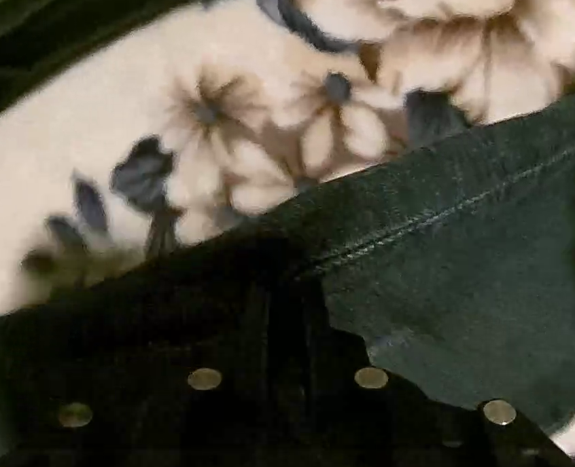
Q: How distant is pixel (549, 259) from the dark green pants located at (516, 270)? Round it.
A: The Euclidean distance from the dark green pants located at (516, 270) to pixel (549, 259) measures 2 cm.
